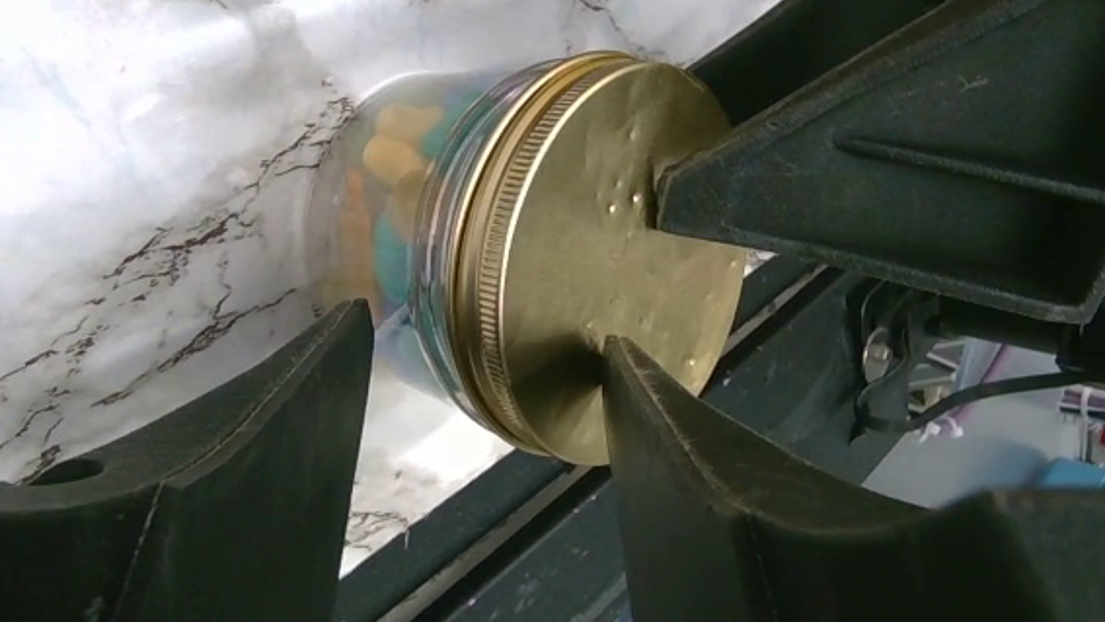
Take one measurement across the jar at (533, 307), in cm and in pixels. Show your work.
Actual size ≈ 7.5 cm
Edges: (505, 77), (551, 455)
Size in the image = √((551 − 505)² + (455 − 77)²) = 381 px
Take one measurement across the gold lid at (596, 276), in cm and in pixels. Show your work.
Actual size ≈ 7.9 cm
Edges: (557, 454), (644, 62)
Size in the image = √((644 − 557)² + (454 − 62)²) = 402 px
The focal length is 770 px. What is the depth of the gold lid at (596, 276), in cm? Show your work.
Distance from the camera = focal length × actual size ÷ size in the image = 770 × 7.9 ÷ 402 = 15.1 cm
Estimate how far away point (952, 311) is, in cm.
41.0
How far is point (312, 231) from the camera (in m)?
0.18
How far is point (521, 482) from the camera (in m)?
0.25
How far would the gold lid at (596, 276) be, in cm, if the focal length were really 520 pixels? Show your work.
Distance from the camera = focal length × actual size ÷ size in the image = 520 × 7.9 ÷ 402 = 10.2 cm
